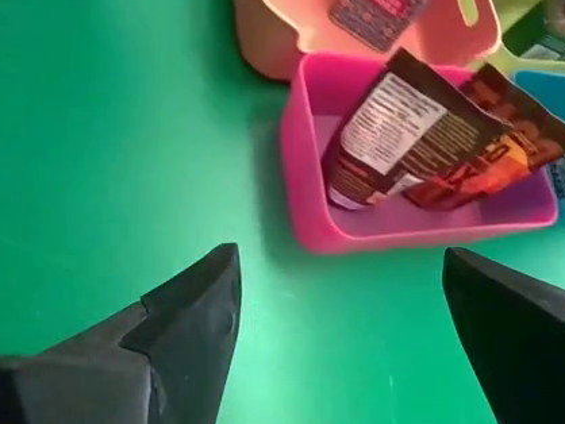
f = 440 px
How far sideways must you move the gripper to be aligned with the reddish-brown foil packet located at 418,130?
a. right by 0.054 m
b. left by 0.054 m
a.
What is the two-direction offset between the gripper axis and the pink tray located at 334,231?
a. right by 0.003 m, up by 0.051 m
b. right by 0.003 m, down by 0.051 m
b.
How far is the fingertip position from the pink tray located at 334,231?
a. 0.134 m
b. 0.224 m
a.
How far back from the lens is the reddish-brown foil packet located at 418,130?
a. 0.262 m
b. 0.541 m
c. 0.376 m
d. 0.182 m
a.
